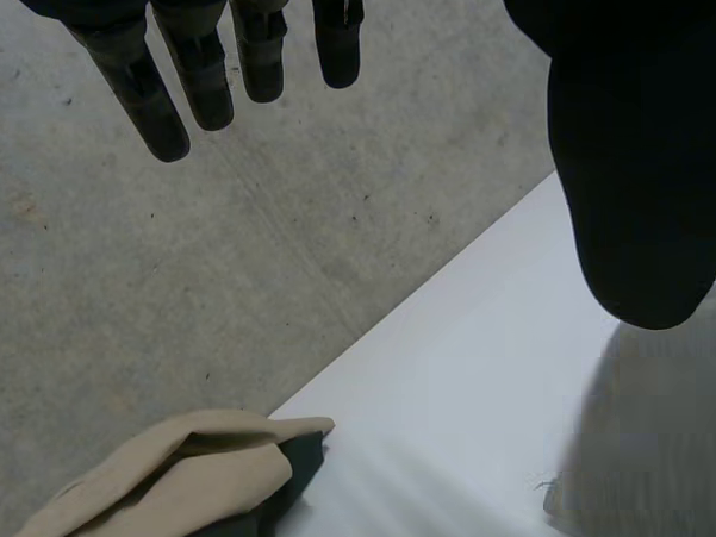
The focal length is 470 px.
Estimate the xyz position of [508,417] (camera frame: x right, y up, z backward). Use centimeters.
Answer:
(11.5, -11.4, -35.9)

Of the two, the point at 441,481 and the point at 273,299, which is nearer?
the point at 441,481

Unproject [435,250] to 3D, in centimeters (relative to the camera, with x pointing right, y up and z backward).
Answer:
(12.7, 3.0, -77.5)

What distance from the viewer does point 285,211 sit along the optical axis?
2.238 ft

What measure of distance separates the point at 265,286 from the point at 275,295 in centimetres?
2.1

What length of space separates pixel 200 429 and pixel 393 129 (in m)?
0.54

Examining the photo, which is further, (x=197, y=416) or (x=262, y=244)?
(x=262, y=244)

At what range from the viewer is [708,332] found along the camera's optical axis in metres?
0.32

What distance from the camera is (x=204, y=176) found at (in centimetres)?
64.0

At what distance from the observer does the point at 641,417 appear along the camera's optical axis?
0.29 metres

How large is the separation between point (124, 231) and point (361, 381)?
36.1 cm

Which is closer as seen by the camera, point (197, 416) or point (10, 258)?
point (197, 416)

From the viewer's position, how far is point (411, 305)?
0.71 meters

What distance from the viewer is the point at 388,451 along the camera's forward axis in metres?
0.41

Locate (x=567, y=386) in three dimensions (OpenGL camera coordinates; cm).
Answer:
(15.6, -8.8, -34.8)

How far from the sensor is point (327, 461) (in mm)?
455

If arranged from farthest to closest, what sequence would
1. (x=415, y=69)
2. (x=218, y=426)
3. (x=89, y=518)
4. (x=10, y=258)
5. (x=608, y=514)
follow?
(x=415, y=69), (x=10, y=258), (x=218, y=426), (x=89, y=518), (x=608, y=514)

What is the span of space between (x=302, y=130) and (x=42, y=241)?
37.2 centimetres

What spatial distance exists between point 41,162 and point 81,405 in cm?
30.7

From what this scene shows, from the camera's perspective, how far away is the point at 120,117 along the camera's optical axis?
602mm

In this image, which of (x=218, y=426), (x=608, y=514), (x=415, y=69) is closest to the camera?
(x=608, y=514)

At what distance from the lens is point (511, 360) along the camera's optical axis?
1.382 ft

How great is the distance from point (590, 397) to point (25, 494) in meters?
0.64
